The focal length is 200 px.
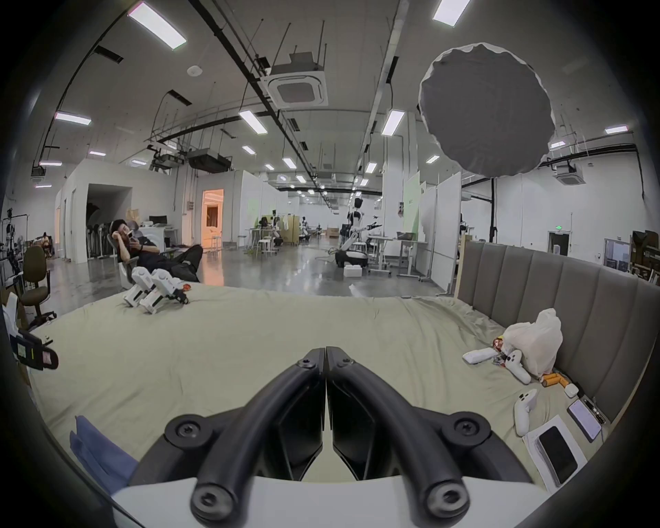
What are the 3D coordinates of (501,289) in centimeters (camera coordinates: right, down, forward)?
(74.8, 11.0, 63.4)

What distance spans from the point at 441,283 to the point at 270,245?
4530 millimetres

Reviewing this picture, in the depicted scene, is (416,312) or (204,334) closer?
(204,334)

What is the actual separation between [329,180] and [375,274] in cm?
518.9

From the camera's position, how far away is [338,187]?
734.2cm

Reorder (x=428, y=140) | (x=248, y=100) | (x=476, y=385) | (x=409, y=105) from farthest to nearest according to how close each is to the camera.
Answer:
(x=428, y=140), (x=409, y=105), (x=248, y=100), (x=476, y=385)

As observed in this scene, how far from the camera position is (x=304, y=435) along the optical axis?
6.8cm

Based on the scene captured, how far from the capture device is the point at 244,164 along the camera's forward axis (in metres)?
6.591

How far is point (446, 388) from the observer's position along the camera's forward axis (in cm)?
36.3

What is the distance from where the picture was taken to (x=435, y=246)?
3.071 m

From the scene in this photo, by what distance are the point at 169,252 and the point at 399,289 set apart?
10.163 feet

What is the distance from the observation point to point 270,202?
7.299 meters

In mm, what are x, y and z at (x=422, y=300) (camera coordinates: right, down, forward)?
(489, 193, 957)

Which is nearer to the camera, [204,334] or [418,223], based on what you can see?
[204,334]

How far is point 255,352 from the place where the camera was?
19.78 inches

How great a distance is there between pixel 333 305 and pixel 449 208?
2.588 metres

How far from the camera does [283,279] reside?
10.691 ft

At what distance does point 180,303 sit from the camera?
0.740 meters

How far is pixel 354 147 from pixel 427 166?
111.66 inches

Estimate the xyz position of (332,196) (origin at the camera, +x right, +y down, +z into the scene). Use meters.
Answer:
(0.072, -2.616, 7.242)

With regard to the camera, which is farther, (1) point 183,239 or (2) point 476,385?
(1) point 183,239

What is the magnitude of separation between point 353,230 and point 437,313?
3401 millimetres

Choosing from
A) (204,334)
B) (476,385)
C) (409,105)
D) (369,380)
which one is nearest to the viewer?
(369,380)
